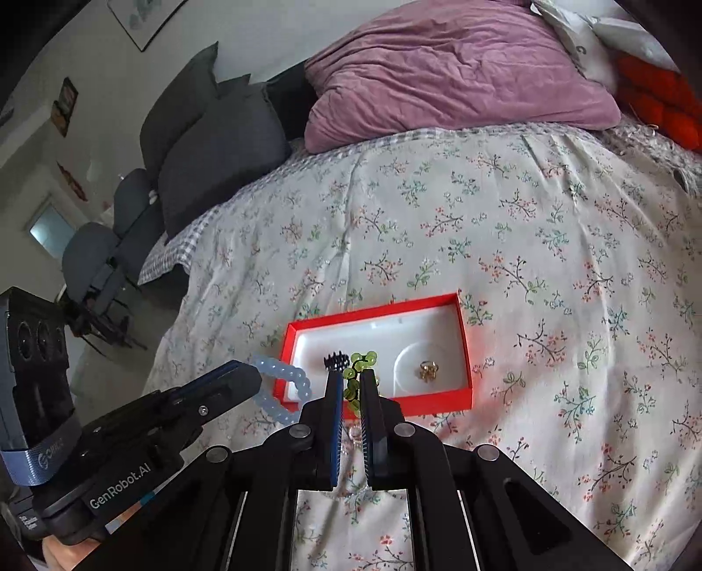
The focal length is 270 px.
[INFO] additional distance pixel (322,107) beyond pixel (359,252): 6.3 inches
[INFO] additional distance pixel (445,237) beyond pixel (406,374): 4.0 inches
[INFO] additional distance pixel (460,140) beyond pixel (561,262): 6.0 inches
[INFO] depth at pixel (273,424): 11.1 inches
[INFO] straight-line distance pixel (561,262) to pixel (460,140): 11.7 inches
[INFO] range pixel (322,107) to pixel (406,374): 25.7 inches
